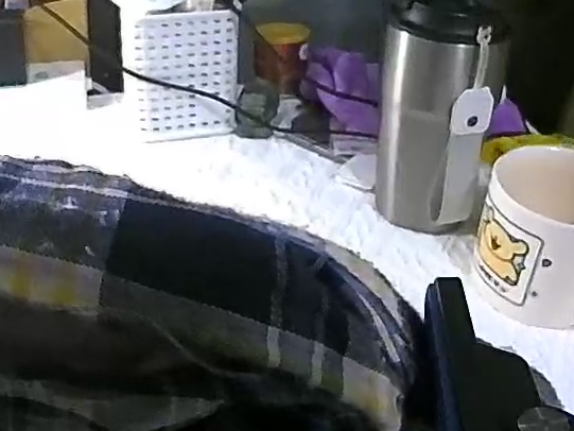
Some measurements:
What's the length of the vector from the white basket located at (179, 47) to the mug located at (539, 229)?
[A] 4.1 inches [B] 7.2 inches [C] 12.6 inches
C
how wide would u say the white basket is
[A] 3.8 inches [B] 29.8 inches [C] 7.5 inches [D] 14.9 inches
A
